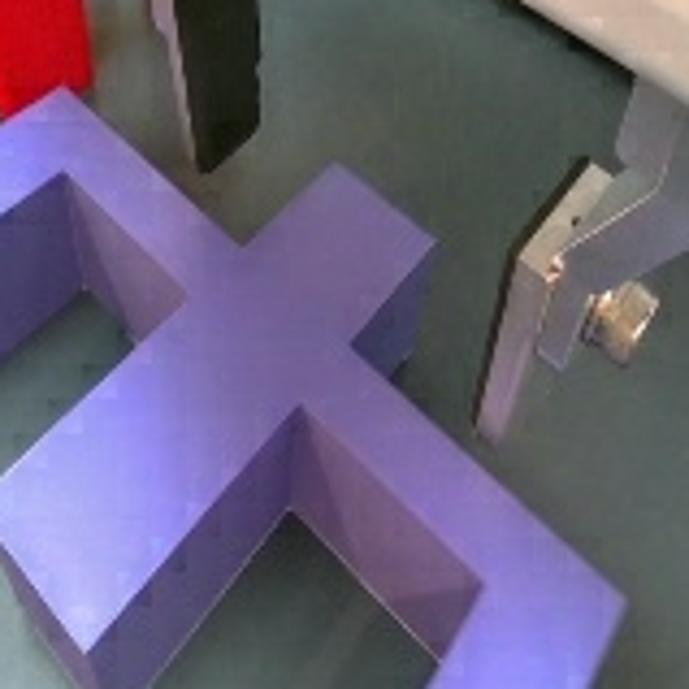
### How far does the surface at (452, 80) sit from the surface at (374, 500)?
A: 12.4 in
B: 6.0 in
B

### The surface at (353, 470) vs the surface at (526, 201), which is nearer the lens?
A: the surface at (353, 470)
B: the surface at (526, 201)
A

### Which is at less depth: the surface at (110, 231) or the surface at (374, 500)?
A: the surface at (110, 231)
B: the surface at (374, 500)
B

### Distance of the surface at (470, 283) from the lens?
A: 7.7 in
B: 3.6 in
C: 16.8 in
A

